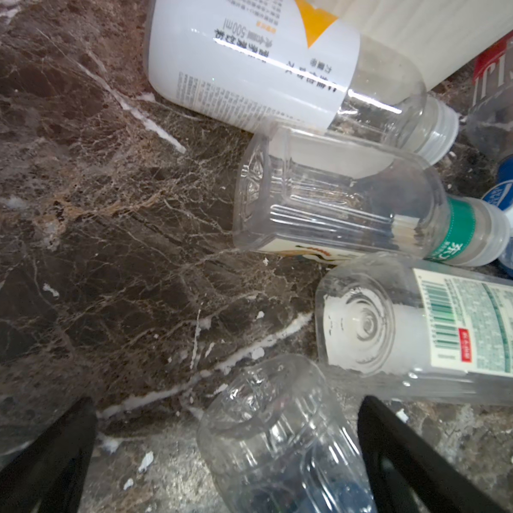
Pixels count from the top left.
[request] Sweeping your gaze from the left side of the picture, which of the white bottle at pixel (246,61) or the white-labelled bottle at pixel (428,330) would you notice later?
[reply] the white-labelled bottle
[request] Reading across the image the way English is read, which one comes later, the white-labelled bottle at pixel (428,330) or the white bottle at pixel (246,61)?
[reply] the white-labelled bottle
